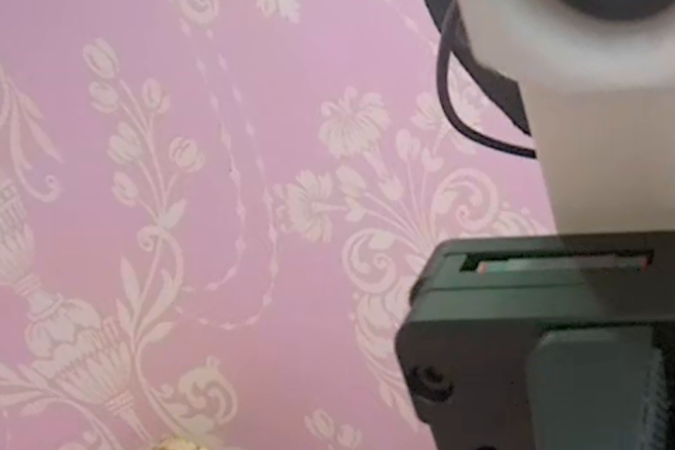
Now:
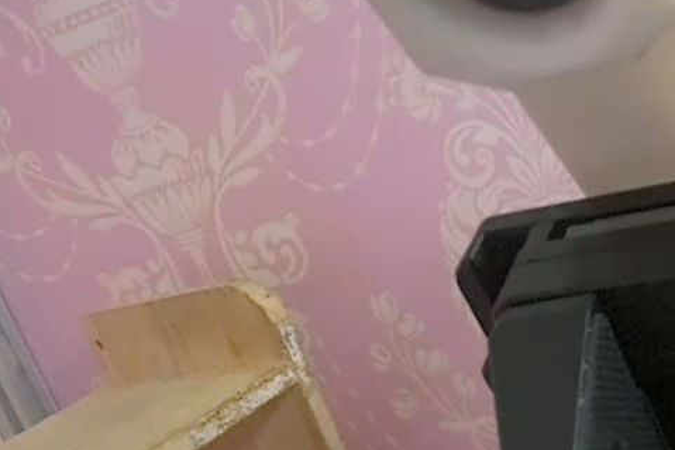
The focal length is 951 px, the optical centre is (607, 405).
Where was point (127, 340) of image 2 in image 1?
out of view
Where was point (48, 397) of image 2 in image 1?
out of view
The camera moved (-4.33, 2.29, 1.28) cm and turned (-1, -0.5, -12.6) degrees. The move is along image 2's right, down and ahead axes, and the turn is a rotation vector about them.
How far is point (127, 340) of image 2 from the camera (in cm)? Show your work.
Match in image 1: out of view, so can't triangulate
Estimated depth ~ 68.0 cm
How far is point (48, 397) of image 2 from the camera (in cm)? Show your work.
Match in image 1: out of view, so can't triangulate
Estimated depth ~ 80.0 cm
